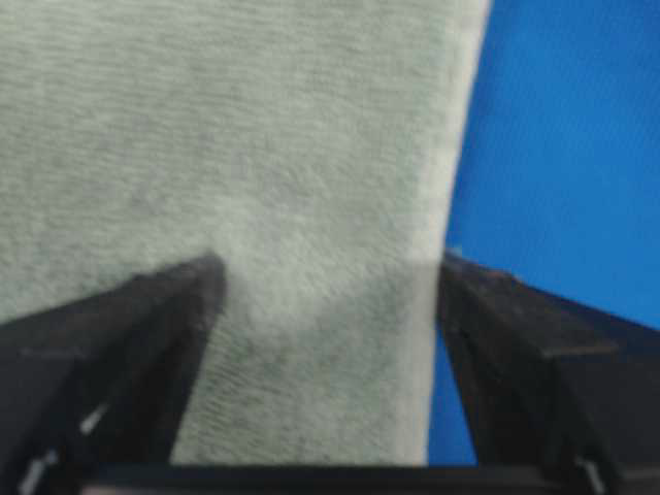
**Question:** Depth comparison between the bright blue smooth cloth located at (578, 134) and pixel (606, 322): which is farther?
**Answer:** The bright blue smooth cloth located at (578, 134)

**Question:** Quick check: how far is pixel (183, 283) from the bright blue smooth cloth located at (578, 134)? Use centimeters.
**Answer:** 9 cm

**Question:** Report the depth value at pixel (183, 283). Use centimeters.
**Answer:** 13 cm

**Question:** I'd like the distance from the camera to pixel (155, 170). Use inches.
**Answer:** 6 in

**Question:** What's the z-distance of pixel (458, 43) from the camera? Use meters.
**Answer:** 0.14 m

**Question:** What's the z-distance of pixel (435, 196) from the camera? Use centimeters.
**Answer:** 15 cm

